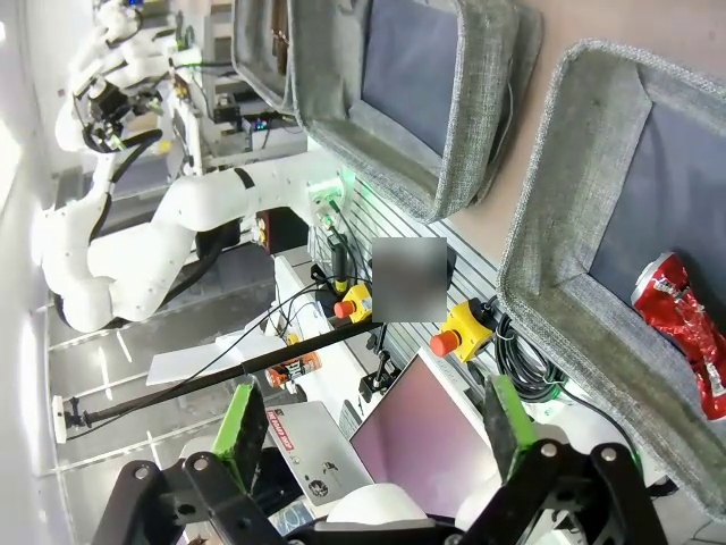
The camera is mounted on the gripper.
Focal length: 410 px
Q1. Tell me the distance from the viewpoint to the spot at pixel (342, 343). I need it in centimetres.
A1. 99.5 centimetres, roughly.

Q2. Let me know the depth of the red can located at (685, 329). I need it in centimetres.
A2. Its depth is about 22.3 centimetres.

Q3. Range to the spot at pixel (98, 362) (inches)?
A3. The spot at pixel (98, 362) sits about 115.3 inches away.

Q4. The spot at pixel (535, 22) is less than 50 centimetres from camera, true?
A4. yep

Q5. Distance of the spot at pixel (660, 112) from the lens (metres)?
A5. Approximately 0.224 metres.

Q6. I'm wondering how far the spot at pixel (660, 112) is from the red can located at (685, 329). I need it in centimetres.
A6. roughly 15.5 centimetres

